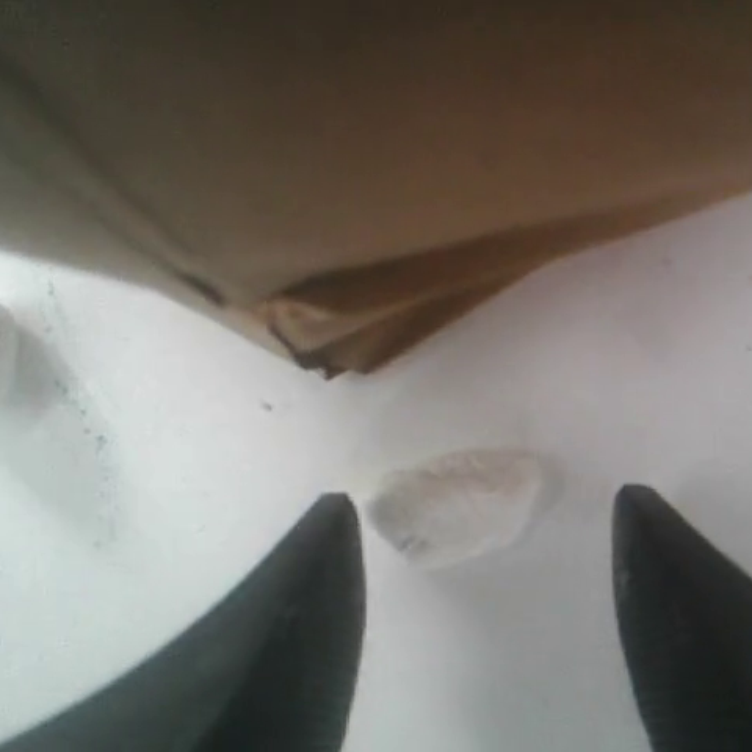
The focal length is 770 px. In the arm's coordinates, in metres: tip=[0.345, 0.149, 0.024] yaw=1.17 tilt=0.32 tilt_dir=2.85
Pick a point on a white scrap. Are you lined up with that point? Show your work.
White scrap: pixel (451, 506)
Spot straight below the gripper: (469, 519)
Gap right in the picture ≈ -0.003 m
Gap up in the picture ≈ 0.002 m
Picture right, in the arm's axes = (cos(yaw), sin(yaw)) = (cos(1.17), sin(1.17)) = (0.390, 0.921)
Picture up, in the arm's axes = (-sin(yaw), cos(yaw)) = (-0.921, 0.390)
Move = gap right · picture right + gap up · picture up = -0.003 · (0.390, 0.921) + 0.002 · (-0.921, 0.390) = (-0.003, -0.002) m
Goal = tip + move = (0.345, 0.149) + (-0.003, -0.002) = (0.342, 0.147) m
Distance to move = √((-0.003)² + (-0.002)²) = 0.004 m
Lined up (within 0.02 m)? 0.004 < 0.02, so yes
